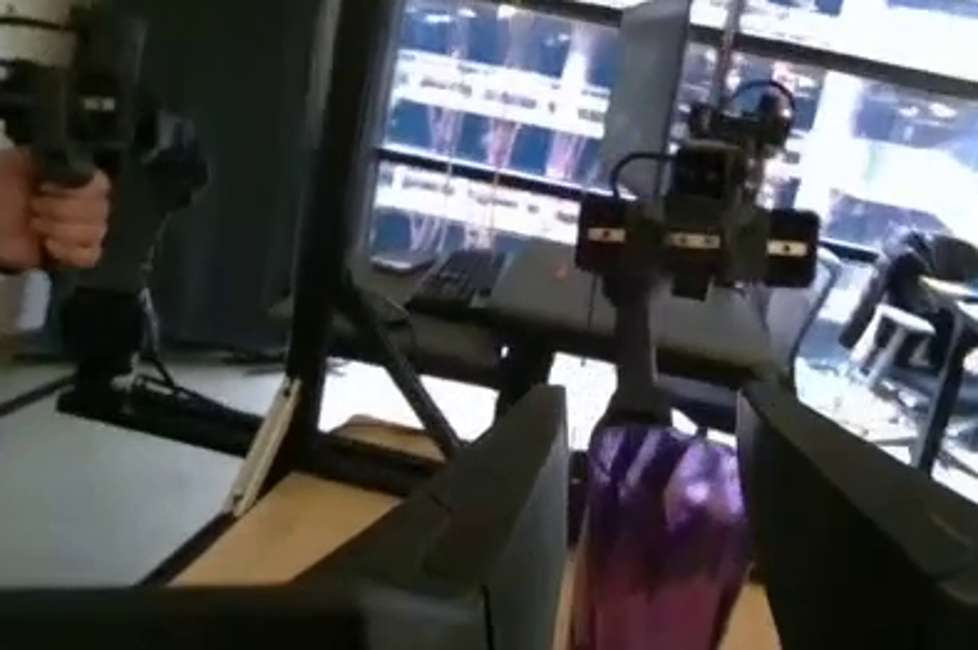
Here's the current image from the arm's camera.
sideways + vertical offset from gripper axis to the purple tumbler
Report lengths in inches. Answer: right by 1.1 / down by 7.8
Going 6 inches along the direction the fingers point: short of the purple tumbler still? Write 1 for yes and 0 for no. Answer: 1
